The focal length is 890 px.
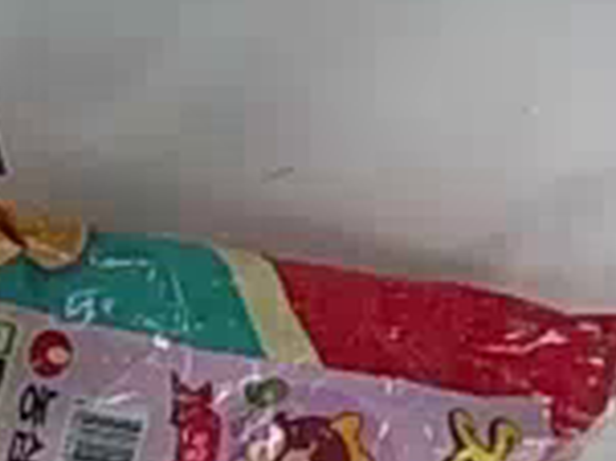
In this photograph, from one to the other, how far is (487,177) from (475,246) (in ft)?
0.081

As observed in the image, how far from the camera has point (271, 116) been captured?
0.255 meters

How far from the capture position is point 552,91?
0.877ft

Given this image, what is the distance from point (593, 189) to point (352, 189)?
0.265ft

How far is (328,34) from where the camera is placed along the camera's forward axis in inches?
9.73

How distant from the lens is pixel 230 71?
24.9 centimetres

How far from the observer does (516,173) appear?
278mm

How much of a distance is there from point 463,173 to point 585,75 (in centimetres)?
4.6

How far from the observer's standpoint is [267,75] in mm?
250

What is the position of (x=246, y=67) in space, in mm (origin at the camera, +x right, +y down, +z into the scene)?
(-17, -45, 249)

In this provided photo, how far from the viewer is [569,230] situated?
0.294 m

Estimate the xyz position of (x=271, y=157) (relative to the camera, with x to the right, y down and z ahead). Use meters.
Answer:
(-0.011, -0.021, 0.260)

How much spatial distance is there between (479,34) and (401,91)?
2.7cm

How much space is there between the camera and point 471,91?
26.1 centimetres

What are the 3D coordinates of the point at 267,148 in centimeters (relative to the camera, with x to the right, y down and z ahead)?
(-1.2, -2.4, 25.9)

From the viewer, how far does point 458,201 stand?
0.278 meters
